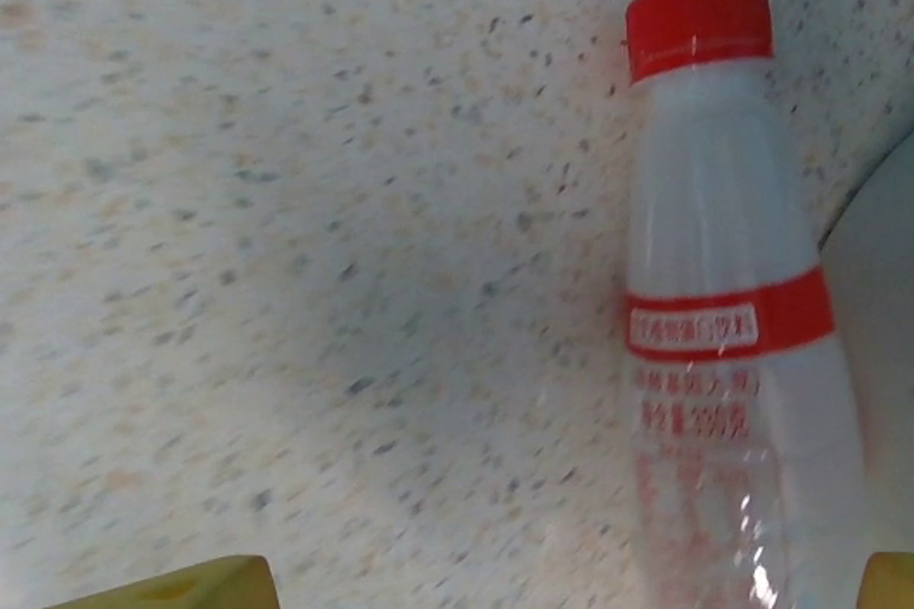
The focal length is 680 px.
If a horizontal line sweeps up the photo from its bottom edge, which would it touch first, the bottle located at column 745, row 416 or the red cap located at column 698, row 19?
The bottle
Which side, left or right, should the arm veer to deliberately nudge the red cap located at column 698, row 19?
Right
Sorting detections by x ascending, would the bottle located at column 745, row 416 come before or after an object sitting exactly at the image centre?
After
